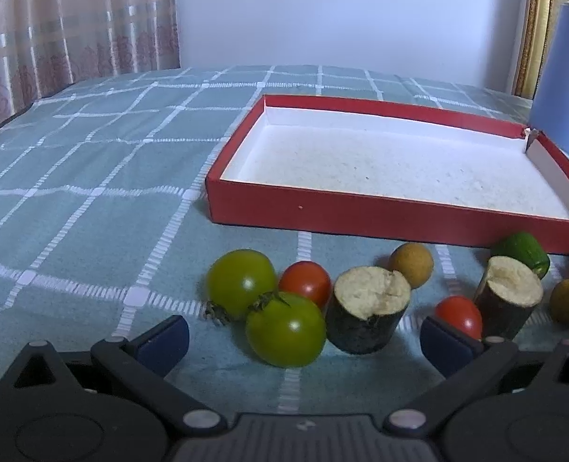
Point (283, 123) further away than point (294, 419)? Format: JSON
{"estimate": true}
Which has the lower depth value, point (439, 115) or point (232, 91)? Format: JSON
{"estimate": "point (439, 115)"}
Range to point (147, 57), in mm? Format: JSON
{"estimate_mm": 1178}
Point (55, 285) — depth, in mm? Format: JSON
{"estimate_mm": 184}
Find the distance between point (251, 145) and the camera. Measure in mm. Format: JSON
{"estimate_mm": 317}
Using depth, how far is point (147, 57) from point (251, 145), in mm? Format: JSON
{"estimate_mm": 1163}
